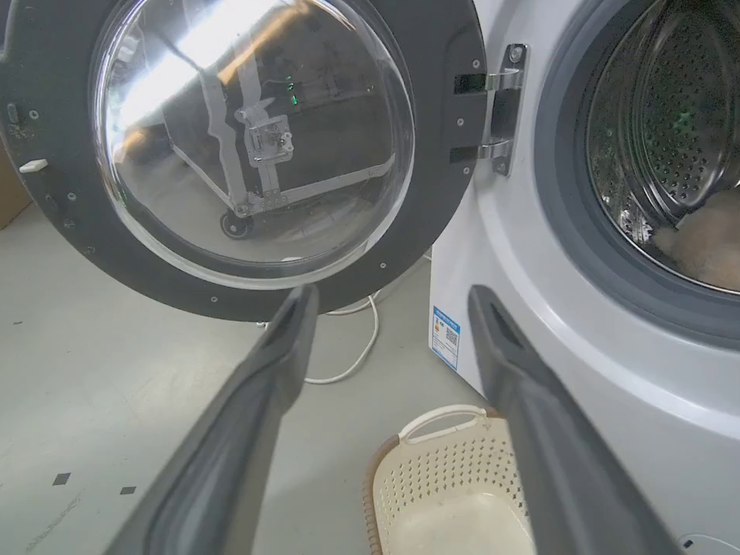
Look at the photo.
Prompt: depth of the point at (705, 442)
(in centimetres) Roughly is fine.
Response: 34 centimeters

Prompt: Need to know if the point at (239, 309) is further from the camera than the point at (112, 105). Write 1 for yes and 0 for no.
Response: 1

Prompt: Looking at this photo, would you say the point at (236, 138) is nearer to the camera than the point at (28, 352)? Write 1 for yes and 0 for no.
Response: 1

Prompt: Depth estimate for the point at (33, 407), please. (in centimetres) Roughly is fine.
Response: 71 centimeters

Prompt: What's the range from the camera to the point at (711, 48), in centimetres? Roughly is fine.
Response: 51 centimeters

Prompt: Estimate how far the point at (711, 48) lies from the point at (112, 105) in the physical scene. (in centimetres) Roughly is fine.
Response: 77 centimeters

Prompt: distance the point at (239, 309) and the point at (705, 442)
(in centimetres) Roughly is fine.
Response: 51 centimeters

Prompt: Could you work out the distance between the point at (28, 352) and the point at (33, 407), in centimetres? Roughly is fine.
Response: 20 centimeters

